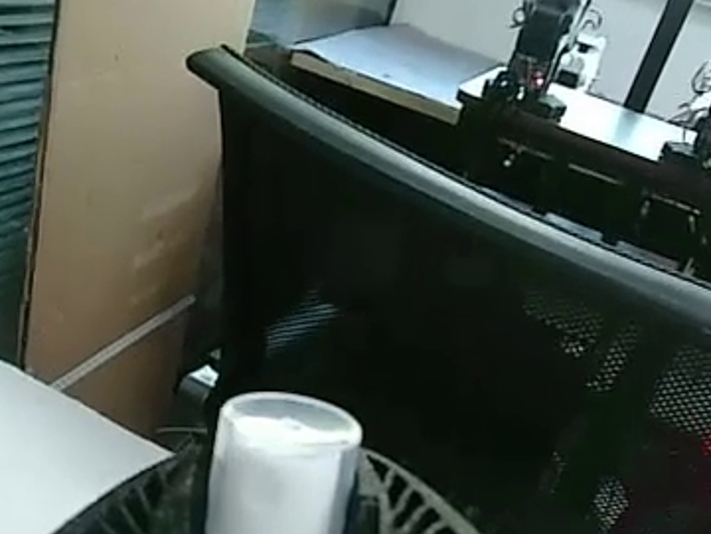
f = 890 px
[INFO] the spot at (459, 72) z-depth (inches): 73.9
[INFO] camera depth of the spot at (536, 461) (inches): 21.8
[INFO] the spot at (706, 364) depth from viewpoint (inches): 17.3
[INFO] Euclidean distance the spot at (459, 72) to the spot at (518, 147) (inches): 26.2
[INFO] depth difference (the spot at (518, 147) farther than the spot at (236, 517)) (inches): 44.3
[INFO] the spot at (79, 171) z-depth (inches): 45.2
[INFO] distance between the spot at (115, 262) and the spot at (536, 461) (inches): 35.1
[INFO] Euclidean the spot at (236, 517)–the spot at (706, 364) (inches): 14.3
